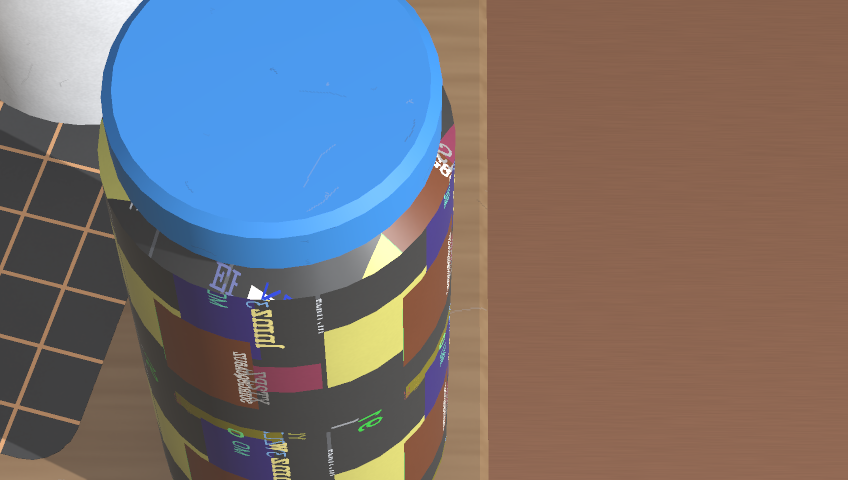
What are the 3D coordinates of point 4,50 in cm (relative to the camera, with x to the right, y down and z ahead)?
(-9.9, -4.5, 56.8)

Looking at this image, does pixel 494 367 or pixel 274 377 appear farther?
pixel 494 367

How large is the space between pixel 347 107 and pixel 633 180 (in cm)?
104.7

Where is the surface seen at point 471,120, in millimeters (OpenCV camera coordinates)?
(12, -30, 592)

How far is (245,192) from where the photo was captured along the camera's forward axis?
16.01 inches

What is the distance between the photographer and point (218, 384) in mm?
457

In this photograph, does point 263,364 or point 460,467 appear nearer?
point 263,364

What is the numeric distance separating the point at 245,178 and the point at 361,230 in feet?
0.072

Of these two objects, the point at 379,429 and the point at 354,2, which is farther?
the point at 379,429

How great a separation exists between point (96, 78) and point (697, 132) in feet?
3.050

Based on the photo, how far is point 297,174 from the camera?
408mm

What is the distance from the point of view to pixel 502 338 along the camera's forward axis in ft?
4.600

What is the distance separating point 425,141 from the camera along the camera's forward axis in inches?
16.26

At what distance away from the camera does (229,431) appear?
1.560 ft

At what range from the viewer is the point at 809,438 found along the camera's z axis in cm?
137.3

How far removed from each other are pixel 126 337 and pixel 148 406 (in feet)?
0.062

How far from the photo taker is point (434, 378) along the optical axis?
0.491m

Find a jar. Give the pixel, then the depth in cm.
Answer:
[285,233], 40.5 cm
